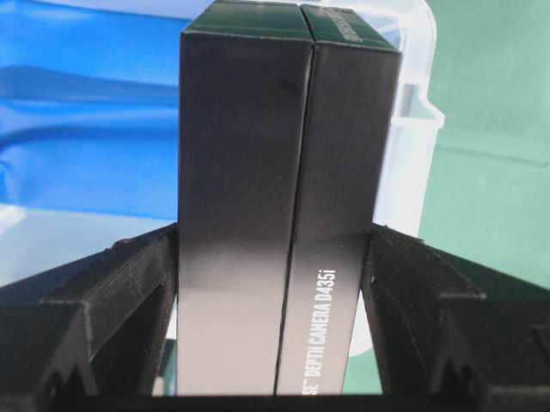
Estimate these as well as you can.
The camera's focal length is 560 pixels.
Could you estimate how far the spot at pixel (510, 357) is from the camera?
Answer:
Around 7.7 cm.
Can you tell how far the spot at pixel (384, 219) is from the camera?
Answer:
Roughly 28.3 cm.
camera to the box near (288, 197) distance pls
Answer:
That's 13.4 cm.
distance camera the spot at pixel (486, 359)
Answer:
7.8 cm.
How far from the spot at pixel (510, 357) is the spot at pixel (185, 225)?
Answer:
approx 8.3 cm
